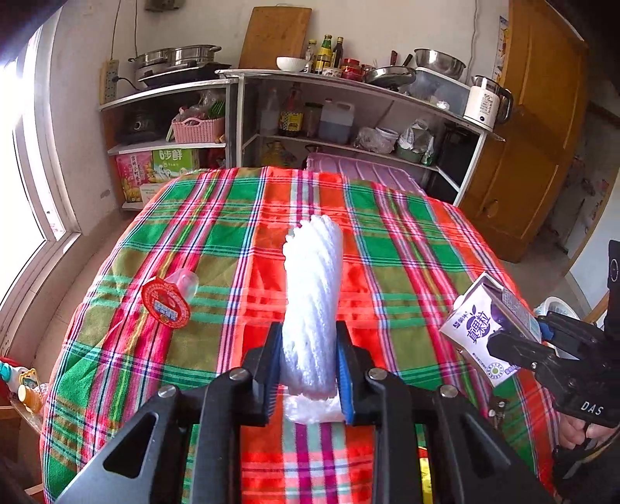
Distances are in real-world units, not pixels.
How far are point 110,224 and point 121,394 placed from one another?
1288 mm

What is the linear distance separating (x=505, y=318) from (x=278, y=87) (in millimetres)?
1204

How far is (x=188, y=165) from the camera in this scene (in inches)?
36.04

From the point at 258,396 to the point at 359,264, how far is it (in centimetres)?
21.0

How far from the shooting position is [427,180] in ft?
4.07

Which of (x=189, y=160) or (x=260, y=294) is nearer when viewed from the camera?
(x=260, y=294)

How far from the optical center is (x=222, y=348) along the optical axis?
0.17 metres

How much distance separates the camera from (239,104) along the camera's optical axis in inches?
28.08

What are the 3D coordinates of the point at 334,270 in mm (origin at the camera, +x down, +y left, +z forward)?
(2, -15, 126)

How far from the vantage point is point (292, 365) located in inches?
3.74

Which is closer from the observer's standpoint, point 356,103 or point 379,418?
point 379,418

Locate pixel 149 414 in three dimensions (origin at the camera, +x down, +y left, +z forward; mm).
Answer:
(47, 50, 53)

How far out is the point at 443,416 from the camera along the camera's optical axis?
0.175 feet

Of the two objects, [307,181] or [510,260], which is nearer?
[307,181]

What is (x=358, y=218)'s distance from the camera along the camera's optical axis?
1.093 feet

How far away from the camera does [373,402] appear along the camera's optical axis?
0.07 metres

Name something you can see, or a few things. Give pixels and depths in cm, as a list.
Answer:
- purple milk carton (483, 324): 12.2 cm
- white foam sleeve (312, 306): 10.7 cm
- red round lid (167, 304): 15.9 cm
- checked tablecloth (407, 248): 29.8 cm

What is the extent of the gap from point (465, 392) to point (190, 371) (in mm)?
235
